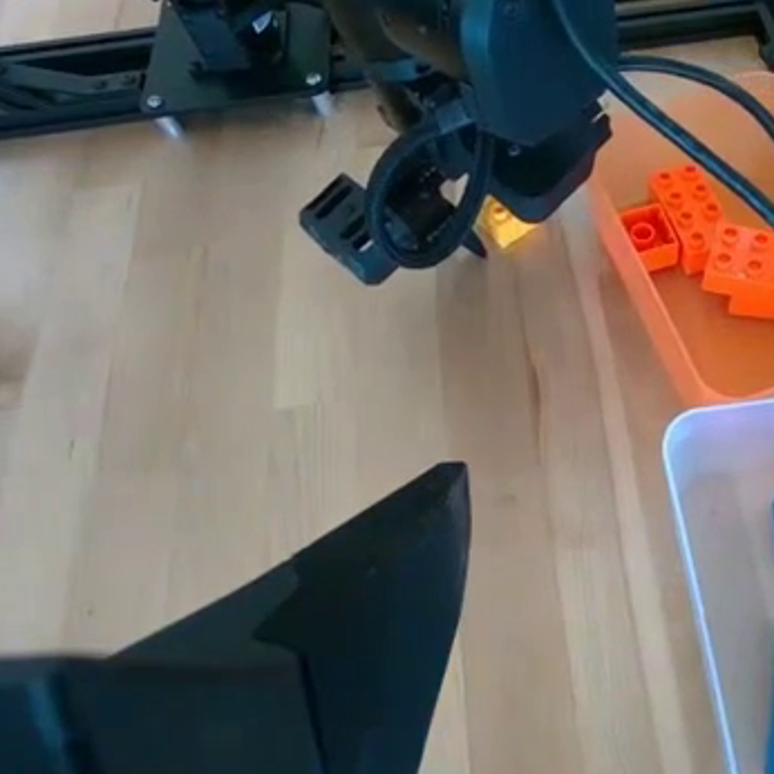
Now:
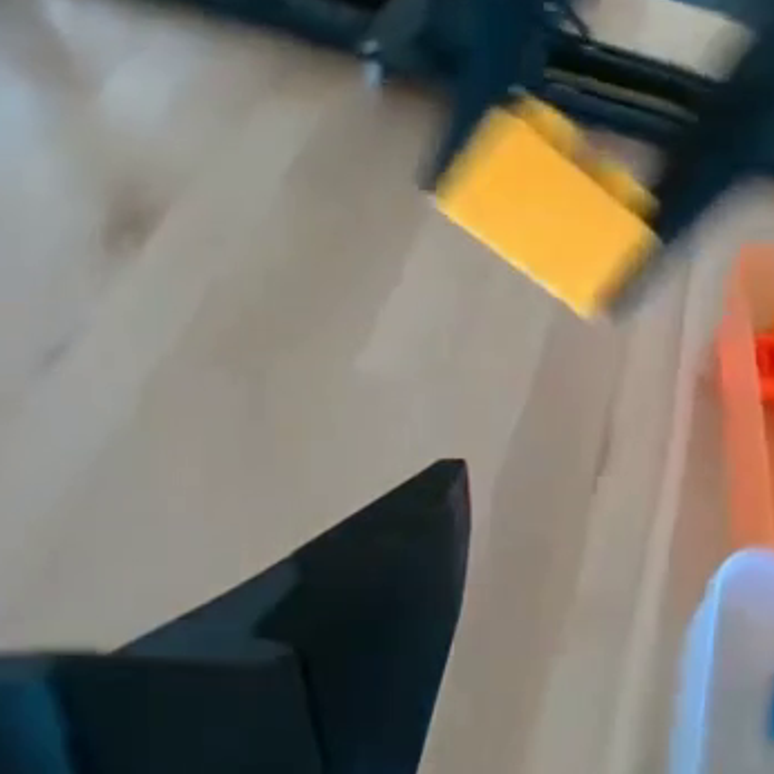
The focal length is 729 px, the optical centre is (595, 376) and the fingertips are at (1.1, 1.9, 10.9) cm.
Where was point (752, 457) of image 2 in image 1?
[666, 331]
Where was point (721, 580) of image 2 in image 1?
[671, 447]
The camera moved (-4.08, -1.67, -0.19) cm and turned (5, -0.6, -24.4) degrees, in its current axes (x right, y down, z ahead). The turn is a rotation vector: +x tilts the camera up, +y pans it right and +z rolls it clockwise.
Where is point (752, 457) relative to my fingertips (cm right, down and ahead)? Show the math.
Match in image 1: (666, 331)
Lens distortion: small
Without the rotation = (666, 331) rotated by (-5, 0.6, 24.4) degrees = (672, 428)
Disparity in x = 672 − 752 = -80 px
Pixels from centre = 672 − 595 = 77 px
Depth = (focal length × move right − pixels from centre × move ahead) ÷ disparity = (729 × (-4.08) − 77 × (-0.19)) ÷ (-80) = (-2974.32 − (-14.63)) ÷ (-80) = -2959.69 ÷ (-80) = 37.0 cm
Right of the camera = (x − centre x) × depth ÷ focal length = (752 − 595) × 37.0 ÷ 729 = 8.0 cm
Down from the camera = (y − centre y) × depth ÷ focal length = (457 − 376) × 37.0 ÷ 729 = 4.1 cm
From the fingertips = (right, down, depth) − fingertips = (8.0, 4.1, 37.0) − (1.1, 1.9, 10.9) = (6.9, 2.2, 26.1) cm
Between the fingers? no
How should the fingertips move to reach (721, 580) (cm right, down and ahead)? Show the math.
Match in image 1: (671, 447)
Lens distortion: small
Without the rotation = (671, 447) rotated by (-5, 0.6, 24.4) degrees = (629, 537)
Disparity in x = 629 − 721 = -92 px
Pixels from centre = 629 − 595 = 34 px
Depth = (focal length × move right − pixels from centre × move ahead) ÷ disparity = (729 × (-4.08) − 34 × (-0.19)) ÷ (-92) = (-2974.32 − (-6.46)) ÷ (-92) = -2967.86 ÷ (-92) = 32.3 cm
Right of the camera = (x − centre x) × depth ÷ focal length = (721 − 595) × 32.3 ÷ 729 = 5.6 cm
Down from the camera = (y − centre y) × depth ÷ focal length = (580 − 376) × 32.3 ÷ 729 = 9.0 cm
From the fingertips = (right, down, depth) − fingertips = (5.6, 9.0, 32.3) − (1.1, 1.9, 10.9) = (4.5, 7.1, 21.4) cm
Between the fingers? no
